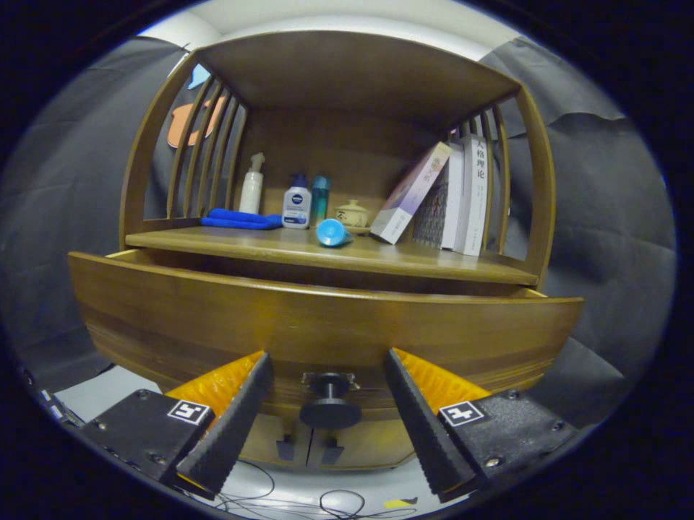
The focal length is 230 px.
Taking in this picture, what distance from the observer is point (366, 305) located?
0.131 m

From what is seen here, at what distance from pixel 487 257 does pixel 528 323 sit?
0.746 feet

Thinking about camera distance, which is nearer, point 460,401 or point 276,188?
point 460,401

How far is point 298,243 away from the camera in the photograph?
0.267 metres

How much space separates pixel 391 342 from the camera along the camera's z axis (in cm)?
13.8

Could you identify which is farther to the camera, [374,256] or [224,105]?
[224,105]

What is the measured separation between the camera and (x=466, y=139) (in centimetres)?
35.3

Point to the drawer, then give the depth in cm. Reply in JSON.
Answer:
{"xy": [314, 325], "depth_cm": 13.2}

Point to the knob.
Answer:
(330, 404)

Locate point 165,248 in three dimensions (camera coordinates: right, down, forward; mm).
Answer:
(-191, -15, 191)

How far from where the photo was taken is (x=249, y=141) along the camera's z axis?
482 mm

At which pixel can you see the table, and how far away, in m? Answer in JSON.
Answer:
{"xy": [270, 250], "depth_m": 0.205}

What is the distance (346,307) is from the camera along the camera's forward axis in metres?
0.130

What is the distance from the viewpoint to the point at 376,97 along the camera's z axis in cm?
38.9

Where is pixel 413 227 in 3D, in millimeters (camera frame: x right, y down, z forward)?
(165, -94, 559)

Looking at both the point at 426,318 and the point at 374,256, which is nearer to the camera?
the point at 426,318

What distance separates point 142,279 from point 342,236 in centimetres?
19.6

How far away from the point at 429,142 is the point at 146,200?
1.134 m

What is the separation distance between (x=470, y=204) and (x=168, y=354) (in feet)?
1.560

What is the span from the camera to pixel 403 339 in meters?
0.138
